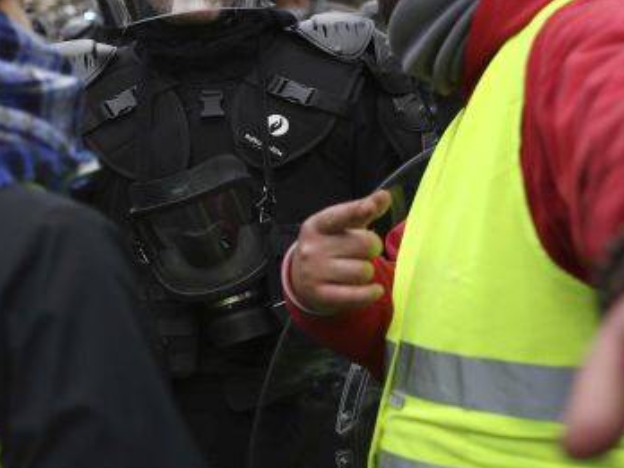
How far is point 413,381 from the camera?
1.62 metres

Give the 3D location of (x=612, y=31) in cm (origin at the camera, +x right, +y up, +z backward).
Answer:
(28, 19, -116)

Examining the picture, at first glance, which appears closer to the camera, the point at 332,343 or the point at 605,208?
the point at 605,208

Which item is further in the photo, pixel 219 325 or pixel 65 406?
pixel 219 325

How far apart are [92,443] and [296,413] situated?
1166 millimetres

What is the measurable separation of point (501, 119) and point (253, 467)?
117 cm

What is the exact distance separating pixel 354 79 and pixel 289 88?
163mm

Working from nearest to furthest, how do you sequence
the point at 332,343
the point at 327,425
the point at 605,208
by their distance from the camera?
1. the point at 605,208
2. the point at 332,343
3. the point at 327,425

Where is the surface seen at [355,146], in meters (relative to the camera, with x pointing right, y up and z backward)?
(0.11, 0.22, -3.01)

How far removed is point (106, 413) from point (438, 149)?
0.66 metres

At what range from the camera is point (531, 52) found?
1333 mm

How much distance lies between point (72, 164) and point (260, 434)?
3.32 ft

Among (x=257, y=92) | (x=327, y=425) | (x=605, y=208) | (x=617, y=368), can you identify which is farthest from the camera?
(x=257, y=92)

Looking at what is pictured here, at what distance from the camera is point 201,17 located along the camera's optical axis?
9.91ft

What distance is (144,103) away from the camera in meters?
2.98

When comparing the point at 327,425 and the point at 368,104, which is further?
the point at 368,104

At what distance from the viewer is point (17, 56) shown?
57.6 inches

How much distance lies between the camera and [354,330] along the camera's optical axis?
6.19ft

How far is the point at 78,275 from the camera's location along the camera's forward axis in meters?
1.30

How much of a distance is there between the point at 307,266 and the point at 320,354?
63cm

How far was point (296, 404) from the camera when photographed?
241 cm

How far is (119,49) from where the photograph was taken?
3.14m

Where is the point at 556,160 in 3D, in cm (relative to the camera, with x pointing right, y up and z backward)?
(24, 7, -120)
